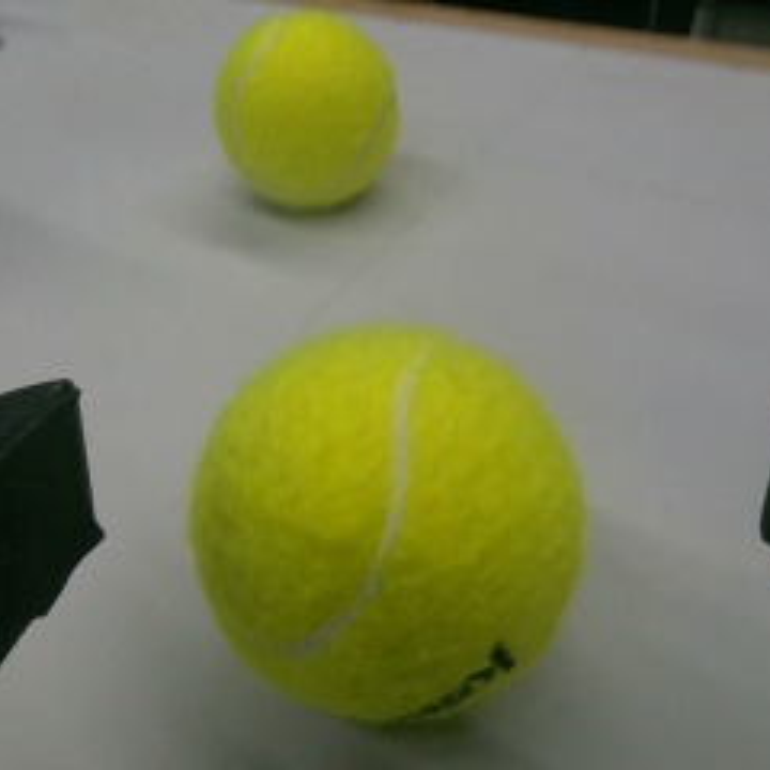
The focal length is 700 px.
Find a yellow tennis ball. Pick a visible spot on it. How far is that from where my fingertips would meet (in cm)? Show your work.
Where the fingertips would meet: at (423, 425), depth ≈ 11.2 cm
Yellow tennis ball: at (389, 511), depth ≈ 9.1 cm
Forward = object depth − fingertip depth = 9.1 − 11.2 = -2.1 cm
Right of the fingertips ≈ -0.6 cm
Down from the fingertips ≈ 1.0 cm
Distance = √(forward² + right² + down²) = √((-2.1)² + (-0.6)² + 1.0²) = 2.4 cm
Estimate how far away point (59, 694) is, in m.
0.14
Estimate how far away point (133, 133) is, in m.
0.32
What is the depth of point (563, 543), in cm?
10.0
